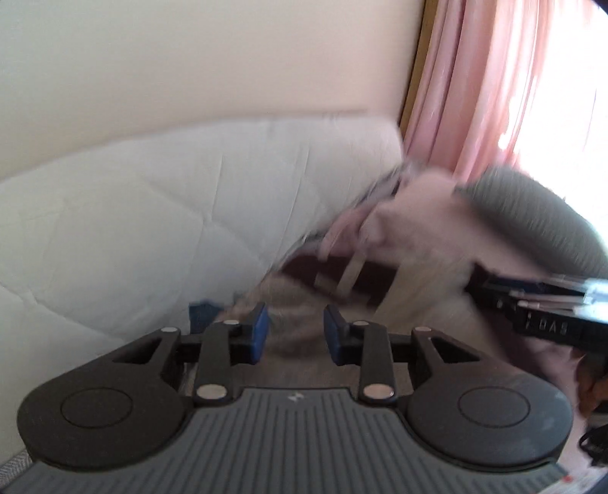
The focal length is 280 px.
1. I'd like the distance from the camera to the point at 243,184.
Approximately 376 mm.
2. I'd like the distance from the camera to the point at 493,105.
Approximately 1073 mm.
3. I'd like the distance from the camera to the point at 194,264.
Approximately 310 mm.
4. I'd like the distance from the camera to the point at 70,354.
Approximately 185 mm.
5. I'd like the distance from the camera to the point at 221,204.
Approximately 343 mm.
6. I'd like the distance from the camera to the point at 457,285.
Approximately 203 mm.
